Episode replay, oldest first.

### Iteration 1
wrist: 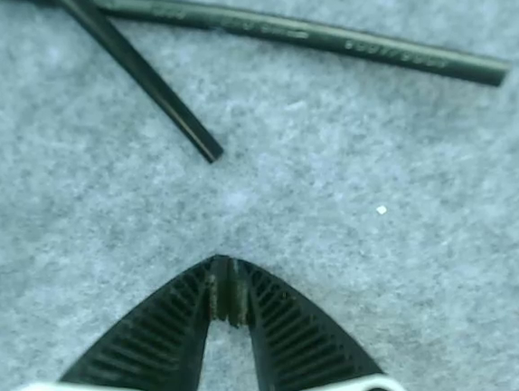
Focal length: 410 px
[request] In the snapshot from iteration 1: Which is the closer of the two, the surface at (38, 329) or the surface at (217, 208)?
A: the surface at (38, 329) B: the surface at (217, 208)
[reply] B
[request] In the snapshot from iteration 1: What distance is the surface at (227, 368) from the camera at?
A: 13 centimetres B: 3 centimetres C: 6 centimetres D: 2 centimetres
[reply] A

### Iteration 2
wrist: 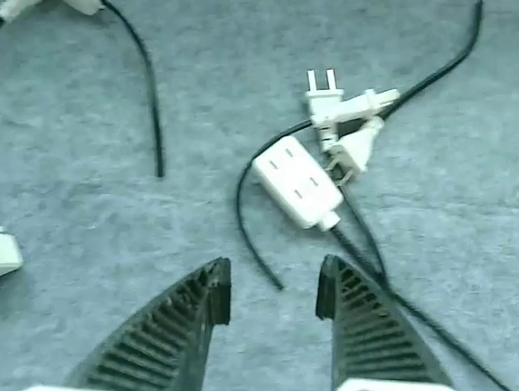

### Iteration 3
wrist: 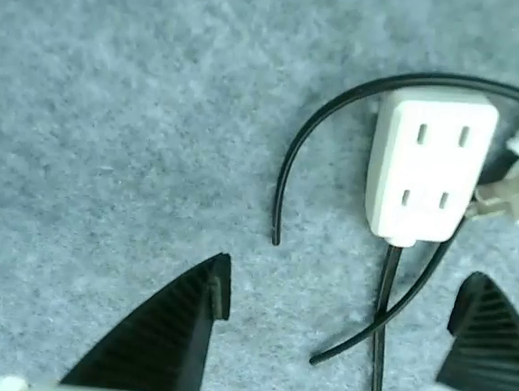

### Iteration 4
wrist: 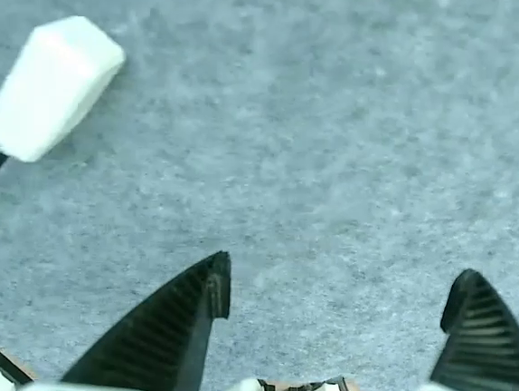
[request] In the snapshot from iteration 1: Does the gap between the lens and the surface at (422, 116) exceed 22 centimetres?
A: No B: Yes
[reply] A

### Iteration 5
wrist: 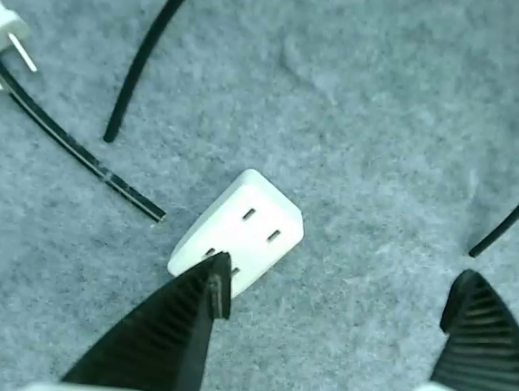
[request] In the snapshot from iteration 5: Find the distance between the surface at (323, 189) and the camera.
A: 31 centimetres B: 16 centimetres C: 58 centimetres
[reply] B
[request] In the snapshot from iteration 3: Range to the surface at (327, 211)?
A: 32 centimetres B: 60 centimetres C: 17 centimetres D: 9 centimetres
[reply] C
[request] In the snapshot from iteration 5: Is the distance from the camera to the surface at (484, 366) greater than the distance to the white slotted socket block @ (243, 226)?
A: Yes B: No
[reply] B
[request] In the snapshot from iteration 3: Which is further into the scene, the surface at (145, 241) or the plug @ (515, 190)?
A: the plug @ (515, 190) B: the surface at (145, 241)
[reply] B
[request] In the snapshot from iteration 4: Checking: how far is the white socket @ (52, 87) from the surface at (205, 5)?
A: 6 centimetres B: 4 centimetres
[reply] A
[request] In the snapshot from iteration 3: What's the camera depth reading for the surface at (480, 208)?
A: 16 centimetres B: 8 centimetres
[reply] A
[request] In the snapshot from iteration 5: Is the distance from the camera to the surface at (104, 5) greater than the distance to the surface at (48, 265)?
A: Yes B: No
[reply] B
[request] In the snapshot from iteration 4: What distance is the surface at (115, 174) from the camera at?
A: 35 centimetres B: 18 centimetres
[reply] B
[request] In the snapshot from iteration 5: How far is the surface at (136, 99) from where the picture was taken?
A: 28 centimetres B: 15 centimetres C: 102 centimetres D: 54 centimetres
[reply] B
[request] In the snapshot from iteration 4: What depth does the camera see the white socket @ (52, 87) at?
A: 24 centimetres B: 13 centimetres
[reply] B
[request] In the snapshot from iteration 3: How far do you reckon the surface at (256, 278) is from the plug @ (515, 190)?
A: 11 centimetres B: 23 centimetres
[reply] A
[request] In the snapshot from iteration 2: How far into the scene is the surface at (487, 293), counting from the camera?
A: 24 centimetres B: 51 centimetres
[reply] A
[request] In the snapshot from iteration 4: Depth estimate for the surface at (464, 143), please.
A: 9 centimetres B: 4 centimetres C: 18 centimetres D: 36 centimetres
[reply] C
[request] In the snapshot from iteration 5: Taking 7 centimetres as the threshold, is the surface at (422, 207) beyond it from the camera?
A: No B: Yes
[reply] B
